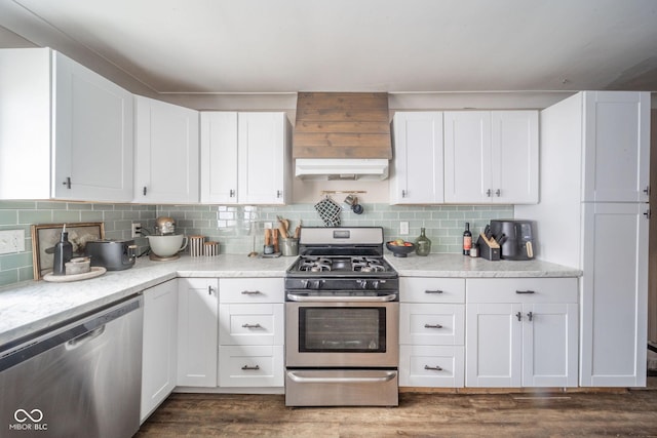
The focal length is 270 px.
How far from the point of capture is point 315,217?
104 inches

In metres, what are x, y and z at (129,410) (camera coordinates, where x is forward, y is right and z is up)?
(1.49, -1.09, -1.05)

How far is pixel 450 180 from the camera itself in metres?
2.30

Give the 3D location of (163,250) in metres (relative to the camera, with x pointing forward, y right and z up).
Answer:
(2.25, -1.37, -0.26)

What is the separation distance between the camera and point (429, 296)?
192cm

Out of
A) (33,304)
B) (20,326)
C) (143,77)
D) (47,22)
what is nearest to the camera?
(20,326)

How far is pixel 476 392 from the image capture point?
1988mm

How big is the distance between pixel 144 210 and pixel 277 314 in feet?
5.43

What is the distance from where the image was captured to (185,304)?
1.90 m

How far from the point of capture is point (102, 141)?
66.0 inches

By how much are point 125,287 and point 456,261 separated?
2.31m

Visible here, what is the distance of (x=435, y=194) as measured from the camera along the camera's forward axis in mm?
2305

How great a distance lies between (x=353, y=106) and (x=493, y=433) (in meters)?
2.50

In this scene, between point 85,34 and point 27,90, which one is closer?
point 27,90

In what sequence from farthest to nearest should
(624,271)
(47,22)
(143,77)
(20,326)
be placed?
(143,77), (624,271), (47,22), (20,326)

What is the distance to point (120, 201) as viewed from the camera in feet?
6.06

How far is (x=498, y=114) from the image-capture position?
2283 millimetres

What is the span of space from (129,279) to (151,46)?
1.53 metres

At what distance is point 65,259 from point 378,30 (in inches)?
92.5

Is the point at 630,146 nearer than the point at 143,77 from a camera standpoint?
Yes

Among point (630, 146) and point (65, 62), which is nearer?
point (65, 62)

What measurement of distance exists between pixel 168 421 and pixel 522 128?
3.40 meters

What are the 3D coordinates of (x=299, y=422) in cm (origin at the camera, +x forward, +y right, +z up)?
(174, -19, -130)
